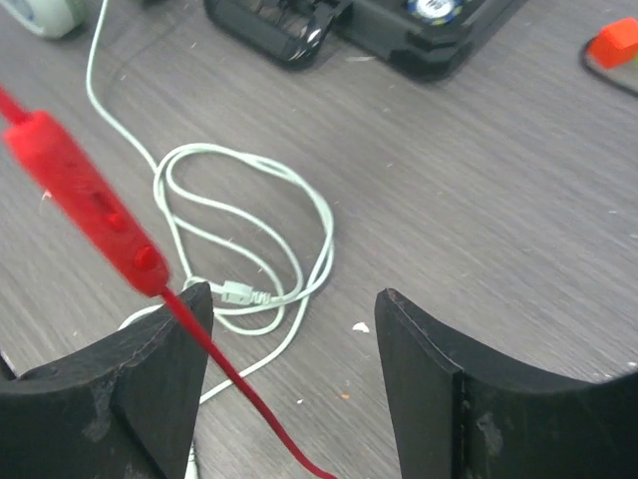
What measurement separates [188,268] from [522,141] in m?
0.278

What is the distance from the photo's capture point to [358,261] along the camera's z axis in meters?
0.314

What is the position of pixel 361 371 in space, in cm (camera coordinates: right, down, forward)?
(2.8, 8.7, 28.4)

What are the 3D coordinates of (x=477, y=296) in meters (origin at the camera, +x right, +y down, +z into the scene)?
(0.108, 0.040, 0.301)

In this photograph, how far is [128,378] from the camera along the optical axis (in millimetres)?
74

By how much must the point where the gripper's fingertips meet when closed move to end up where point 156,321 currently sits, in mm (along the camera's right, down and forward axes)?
(-32, 1, -42)

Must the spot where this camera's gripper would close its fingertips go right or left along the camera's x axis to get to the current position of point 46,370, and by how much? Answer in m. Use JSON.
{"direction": "left", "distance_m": 0.040}

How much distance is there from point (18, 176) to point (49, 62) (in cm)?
13.0

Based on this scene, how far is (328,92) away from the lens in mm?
377

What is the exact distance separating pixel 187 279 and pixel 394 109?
21.9 centimetres

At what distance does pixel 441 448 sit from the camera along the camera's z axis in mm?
80

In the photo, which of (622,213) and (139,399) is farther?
(622,213)

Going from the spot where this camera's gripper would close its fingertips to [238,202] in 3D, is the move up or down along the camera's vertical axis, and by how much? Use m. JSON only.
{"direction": "up", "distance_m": 0.049}

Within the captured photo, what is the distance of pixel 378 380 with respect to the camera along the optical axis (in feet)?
0.923

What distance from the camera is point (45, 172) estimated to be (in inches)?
2.60

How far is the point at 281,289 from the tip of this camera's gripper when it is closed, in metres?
0.140

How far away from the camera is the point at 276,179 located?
0.344m

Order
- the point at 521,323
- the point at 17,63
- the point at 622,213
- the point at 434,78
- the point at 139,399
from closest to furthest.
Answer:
the point at 139,399, the point at 521,323, the point at 622,213, the point at 434,78, the point at 17,63

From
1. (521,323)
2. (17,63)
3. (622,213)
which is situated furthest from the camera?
(17,63)

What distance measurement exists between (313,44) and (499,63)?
0.535 feet

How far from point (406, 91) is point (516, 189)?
0.123m

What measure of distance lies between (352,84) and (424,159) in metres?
0.096

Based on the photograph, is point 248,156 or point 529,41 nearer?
point 248,156

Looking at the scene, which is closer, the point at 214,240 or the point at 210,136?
the point at 214,240

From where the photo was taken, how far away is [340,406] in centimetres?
27.6

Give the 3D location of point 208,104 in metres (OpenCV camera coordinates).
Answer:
(-0.098, -0.120, 0.379)

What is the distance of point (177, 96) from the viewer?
384mm
